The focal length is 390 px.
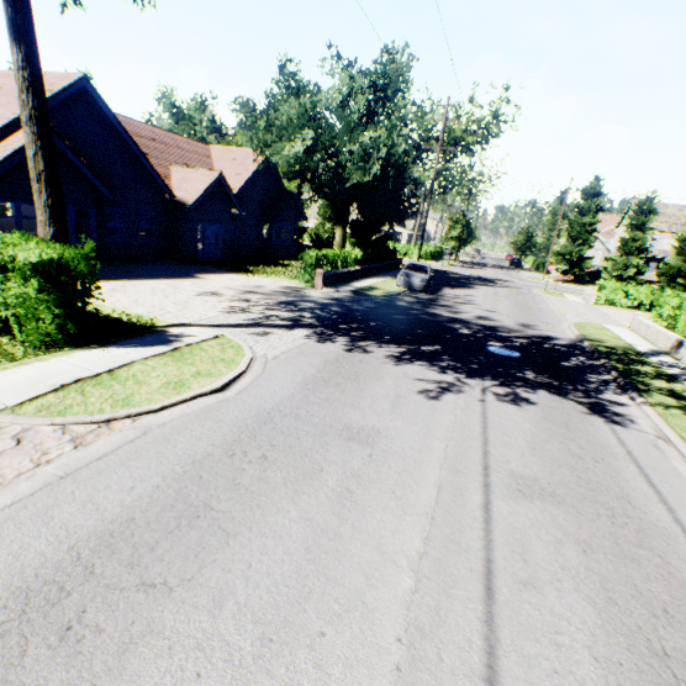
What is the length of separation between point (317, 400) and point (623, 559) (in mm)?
5273

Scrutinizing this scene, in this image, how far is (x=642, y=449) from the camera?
7.75m

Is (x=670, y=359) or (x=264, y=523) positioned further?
(x=670, y=359)

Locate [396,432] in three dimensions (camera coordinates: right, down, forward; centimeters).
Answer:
(97, 162, 708)

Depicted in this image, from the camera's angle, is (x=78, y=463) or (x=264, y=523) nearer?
(x=264, y=523)

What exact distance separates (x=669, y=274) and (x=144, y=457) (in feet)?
183

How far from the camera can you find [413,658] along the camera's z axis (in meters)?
3.32

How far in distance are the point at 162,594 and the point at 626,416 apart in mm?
10196

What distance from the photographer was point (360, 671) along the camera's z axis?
3167 mm

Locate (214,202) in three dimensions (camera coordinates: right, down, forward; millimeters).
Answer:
(-7997, -8668, 24697)

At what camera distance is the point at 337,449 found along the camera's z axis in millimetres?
6278

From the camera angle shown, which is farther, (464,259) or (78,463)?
(464,259)

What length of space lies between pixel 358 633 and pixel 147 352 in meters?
7.47

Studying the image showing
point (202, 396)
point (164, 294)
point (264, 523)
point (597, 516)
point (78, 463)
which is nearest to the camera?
point (264, 523)

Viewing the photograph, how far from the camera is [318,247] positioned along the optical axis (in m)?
38.1

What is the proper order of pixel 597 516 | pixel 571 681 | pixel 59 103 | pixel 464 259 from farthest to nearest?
pixel 464 259
pixel 59 103
pixel 597 516
pixel 571 681

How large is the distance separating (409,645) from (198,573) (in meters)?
2.08

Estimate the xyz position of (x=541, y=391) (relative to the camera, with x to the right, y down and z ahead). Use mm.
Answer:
(5122, 1268, 10159)

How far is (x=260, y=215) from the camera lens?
31.8m

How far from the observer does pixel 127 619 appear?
3319 millimetres

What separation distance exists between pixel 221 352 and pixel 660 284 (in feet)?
175

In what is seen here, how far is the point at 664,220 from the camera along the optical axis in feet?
191

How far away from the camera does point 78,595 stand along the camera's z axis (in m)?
3.47
